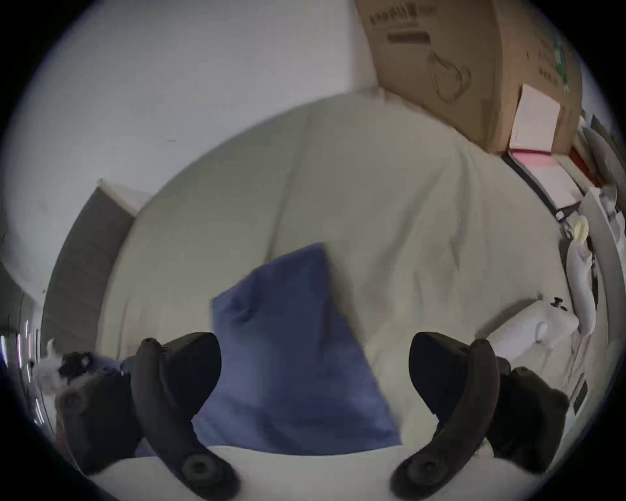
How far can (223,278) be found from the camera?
237mm

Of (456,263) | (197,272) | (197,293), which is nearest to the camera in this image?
(456,263)

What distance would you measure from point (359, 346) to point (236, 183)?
38.0cm

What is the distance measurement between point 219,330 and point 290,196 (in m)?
0.216

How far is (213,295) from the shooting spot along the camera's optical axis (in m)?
0.228

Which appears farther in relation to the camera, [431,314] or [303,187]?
[303,187]

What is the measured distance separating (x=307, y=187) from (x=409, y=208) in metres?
0.153

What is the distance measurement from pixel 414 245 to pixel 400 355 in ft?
0.358

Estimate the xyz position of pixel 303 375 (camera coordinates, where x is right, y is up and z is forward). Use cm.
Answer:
(-0.9, -12.3, 15.6)

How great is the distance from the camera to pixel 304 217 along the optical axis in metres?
0.242

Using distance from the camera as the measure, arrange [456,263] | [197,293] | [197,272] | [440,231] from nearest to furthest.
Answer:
[456,263] → [440,231] → [197,293] → [197,272]

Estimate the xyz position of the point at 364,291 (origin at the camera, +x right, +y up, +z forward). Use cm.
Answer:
(4.9, -3.9, 17.0)

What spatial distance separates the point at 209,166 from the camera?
523mm

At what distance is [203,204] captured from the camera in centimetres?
37.8

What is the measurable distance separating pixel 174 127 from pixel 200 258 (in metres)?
0.749

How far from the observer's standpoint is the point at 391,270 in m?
0.171

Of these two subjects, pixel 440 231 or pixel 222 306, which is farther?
pixel 222 306

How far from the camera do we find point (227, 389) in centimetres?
16.1

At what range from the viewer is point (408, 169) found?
0.229 m

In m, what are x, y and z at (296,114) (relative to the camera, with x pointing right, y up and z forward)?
(-0.054, 0.441, 0.496)

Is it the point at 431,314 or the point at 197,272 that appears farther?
the point at 197,272

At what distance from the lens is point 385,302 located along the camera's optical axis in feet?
0.517

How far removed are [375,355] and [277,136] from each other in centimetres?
51.7
